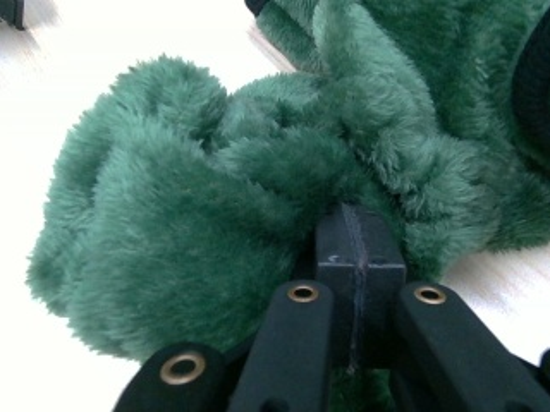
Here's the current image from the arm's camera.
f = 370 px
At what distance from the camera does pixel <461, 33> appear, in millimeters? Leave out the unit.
97
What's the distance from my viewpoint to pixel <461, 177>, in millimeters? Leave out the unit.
94
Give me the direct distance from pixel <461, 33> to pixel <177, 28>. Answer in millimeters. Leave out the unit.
123
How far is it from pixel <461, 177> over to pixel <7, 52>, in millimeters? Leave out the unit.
195
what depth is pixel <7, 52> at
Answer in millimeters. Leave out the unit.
175
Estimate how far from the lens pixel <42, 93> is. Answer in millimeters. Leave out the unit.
162
